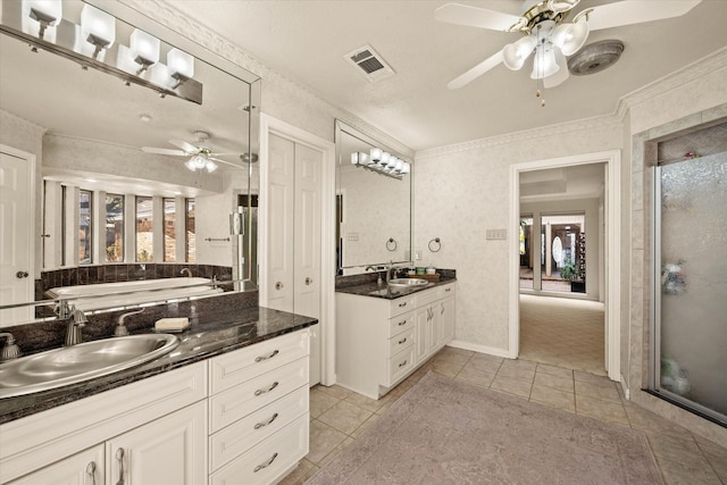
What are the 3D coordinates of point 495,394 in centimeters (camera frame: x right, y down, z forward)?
(110, 126, 248)

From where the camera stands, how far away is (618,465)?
169 centimetres

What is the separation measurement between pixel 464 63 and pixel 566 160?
5.79 ft

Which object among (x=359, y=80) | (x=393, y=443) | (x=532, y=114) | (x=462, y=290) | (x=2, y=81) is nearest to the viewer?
(x=2, y=81)

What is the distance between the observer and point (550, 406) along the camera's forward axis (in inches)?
91.7

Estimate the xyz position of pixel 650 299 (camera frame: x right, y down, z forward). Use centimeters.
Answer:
(220, 44, 230)

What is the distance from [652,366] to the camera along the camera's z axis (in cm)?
229

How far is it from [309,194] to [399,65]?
118cm

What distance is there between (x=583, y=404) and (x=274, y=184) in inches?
116

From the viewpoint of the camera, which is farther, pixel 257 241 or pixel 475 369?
pixel 475 369

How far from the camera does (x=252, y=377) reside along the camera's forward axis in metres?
1.37

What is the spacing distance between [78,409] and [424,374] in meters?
2.56

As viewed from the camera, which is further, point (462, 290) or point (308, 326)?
point (462, 290)

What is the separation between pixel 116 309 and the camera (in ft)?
4.70

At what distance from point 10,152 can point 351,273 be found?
2.30 meters

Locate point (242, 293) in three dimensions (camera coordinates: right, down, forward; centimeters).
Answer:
(-79, 34, 196)

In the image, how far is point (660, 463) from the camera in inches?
67.8

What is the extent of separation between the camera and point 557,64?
1.61 metres

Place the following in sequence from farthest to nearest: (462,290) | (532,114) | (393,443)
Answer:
(462,290) > (532,114) > (393,443)

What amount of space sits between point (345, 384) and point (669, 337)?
2.55 meters

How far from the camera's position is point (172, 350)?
1.20 meters

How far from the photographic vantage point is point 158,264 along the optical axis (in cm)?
162

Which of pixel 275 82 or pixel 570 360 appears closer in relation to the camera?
pixel 275 82
